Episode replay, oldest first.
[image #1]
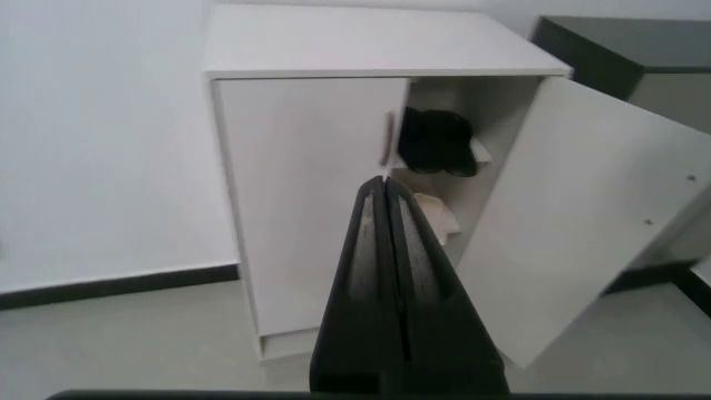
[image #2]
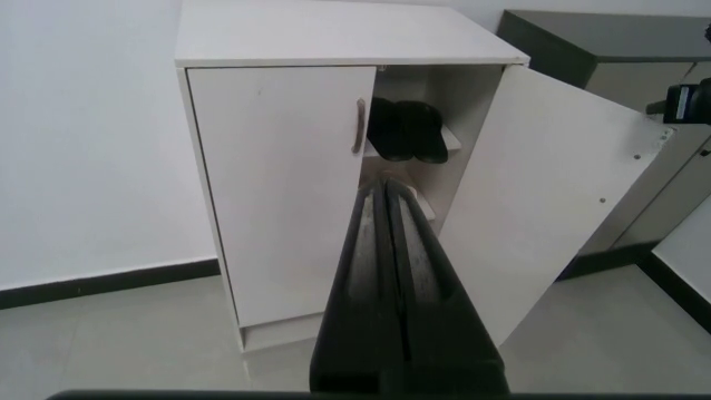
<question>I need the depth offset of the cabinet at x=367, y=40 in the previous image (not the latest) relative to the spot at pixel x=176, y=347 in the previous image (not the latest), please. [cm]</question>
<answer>Approx. -41.0 cm.</answer>
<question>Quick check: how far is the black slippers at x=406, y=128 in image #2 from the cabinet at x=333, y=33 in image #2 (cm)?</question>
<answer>Approx. 25.0 cm.</answer>
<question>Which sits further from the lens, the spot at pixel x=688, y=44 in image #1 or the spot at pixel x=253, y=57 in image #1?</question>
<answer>The spot at pixel x=688, y=44 in image #1.</answer>
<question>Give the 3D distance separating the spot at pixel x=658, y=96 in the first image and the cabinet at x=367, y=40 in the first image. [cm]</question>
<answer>Approx. 47.5 cm.</answer>
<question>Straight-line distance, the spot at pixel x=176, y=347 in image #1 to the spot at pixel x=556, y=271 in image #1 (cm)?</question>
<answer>Approx. 86.8 cm.</answer>
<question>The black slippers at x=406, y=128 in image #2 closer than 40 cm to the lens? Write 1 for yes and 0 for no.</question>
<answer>0</answer>
